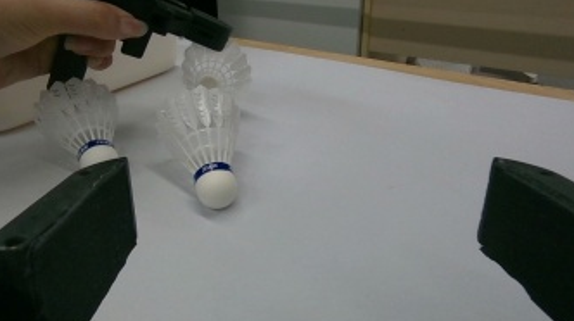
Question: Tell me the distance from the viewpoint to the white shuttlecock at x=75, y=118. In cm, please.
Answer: 27.3 cm.

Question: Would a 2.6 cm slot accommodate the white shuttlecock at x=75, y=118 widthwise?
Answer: No.

